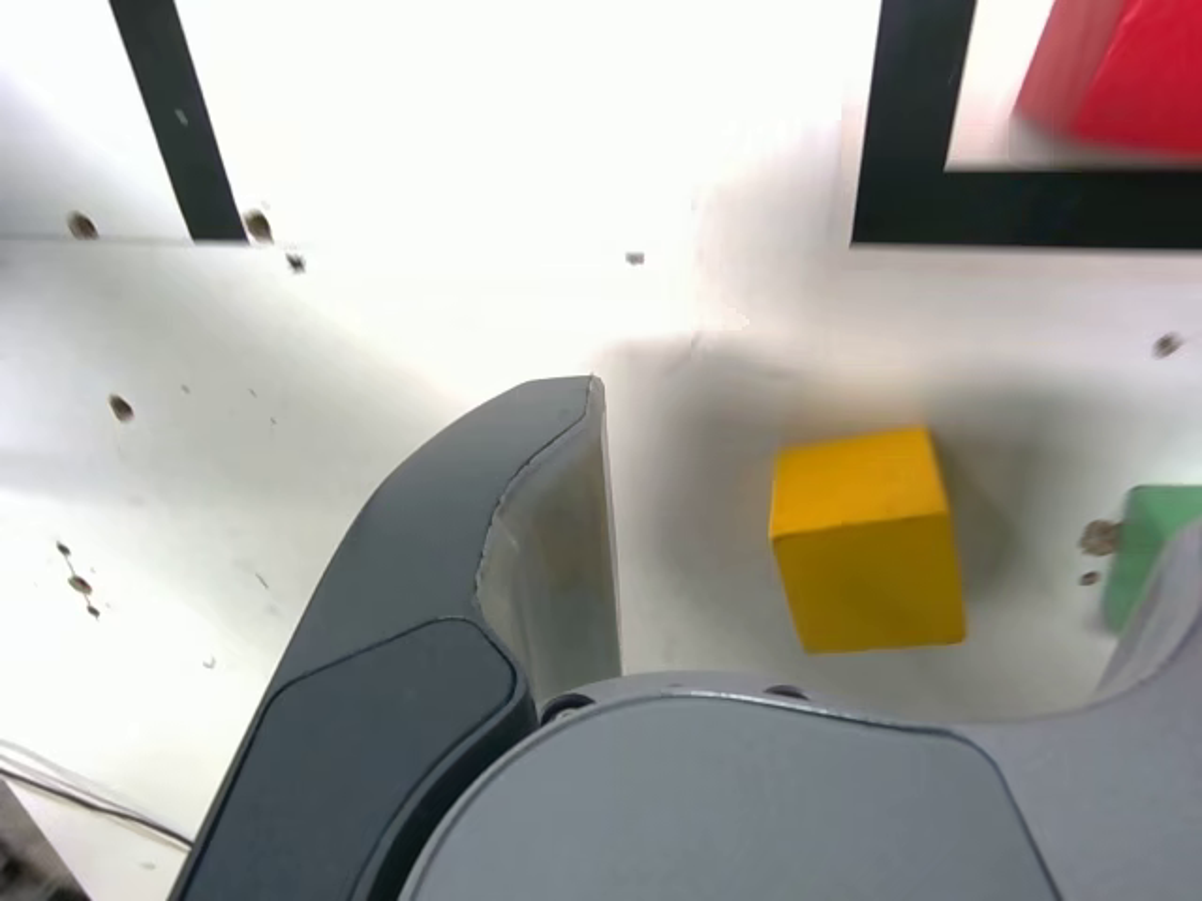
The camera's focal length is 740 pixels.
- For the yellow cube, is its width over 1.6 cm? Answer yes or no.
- Yes
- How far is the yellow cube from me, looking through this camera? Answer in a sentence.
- From where the picture was taken, the yellow cube is about 17.0 cm away.
